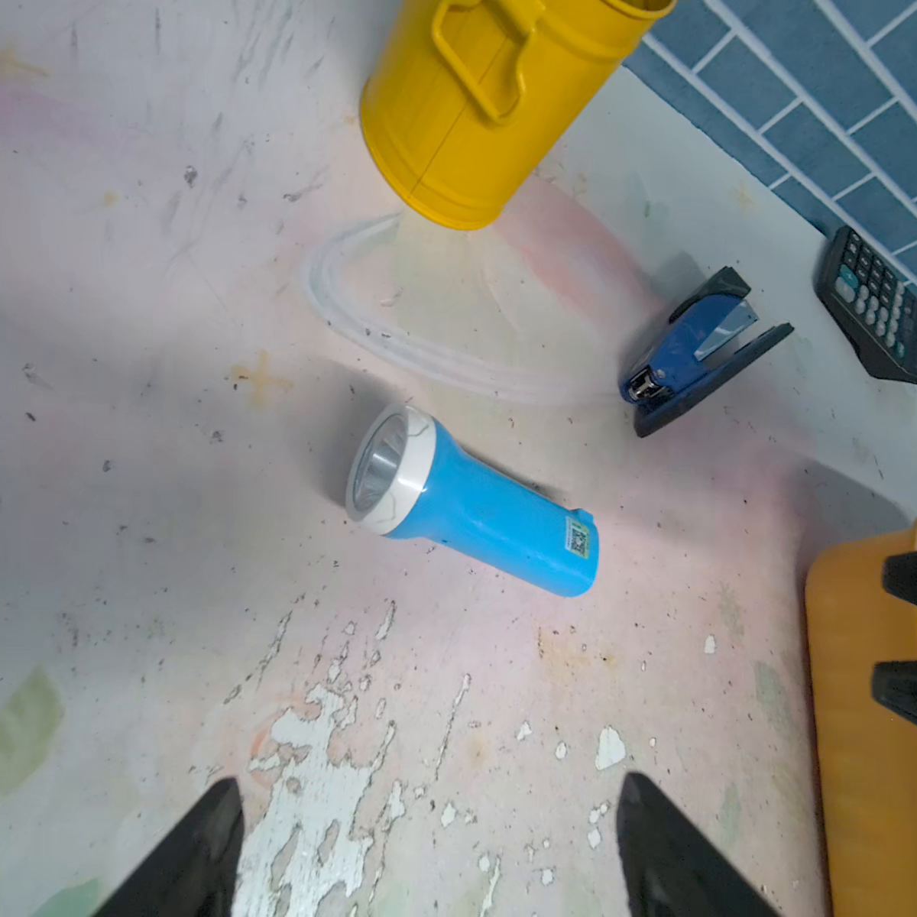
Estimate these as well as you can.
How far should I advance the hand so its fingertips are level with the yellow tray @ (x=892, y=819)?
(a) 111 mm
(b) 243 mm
a
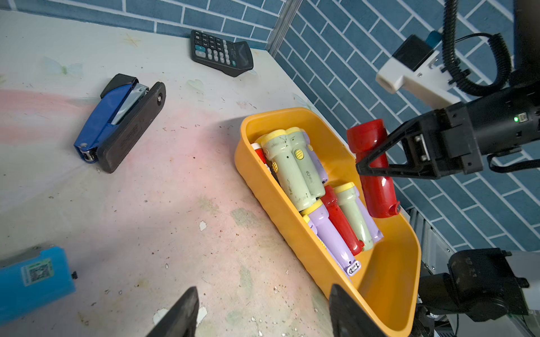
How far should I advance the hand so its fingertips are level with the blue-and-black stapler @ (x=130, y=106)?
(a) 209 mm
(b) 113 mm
a
